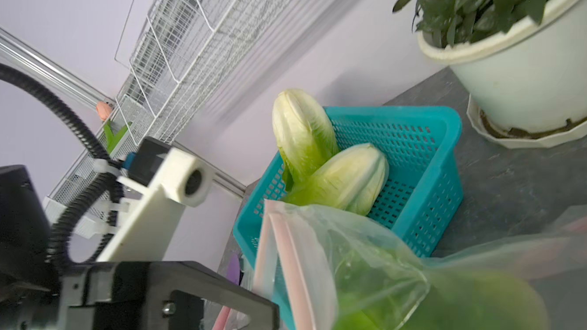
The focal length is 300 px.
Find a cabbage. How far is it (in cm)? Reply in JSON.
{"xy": [304, 133], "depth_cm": 47.0}
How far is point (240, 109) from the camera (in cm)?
70.7
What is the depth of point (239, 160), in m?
0.858
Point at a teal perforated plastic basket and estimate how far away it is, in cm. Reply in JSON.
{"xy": [415, 135], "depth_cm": 34.6}
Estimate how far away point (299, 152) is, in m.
0.479
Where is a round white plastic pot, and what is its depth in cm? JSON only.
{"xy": [541, 75], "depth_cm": 25.4}
